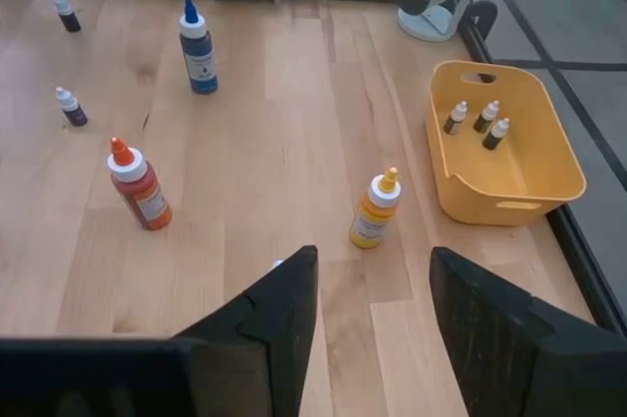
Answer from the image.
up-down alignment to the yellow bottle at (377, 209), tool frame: down: 0.069 metres
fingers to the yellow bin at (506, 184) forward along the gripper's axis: 0.361 metres
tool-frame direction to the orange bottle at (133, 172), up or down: down
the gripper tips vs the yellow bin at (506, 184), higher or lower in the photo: lower
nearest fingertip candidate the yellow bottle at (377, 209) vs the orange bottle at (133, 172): the yellow bottle
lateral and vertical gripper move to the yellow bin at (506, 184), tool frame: right: 0.201 metres / down: 0.089 metres
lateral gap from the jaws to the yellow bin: right: 0.201 metres
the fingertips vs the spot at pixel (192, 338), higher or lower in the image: higher
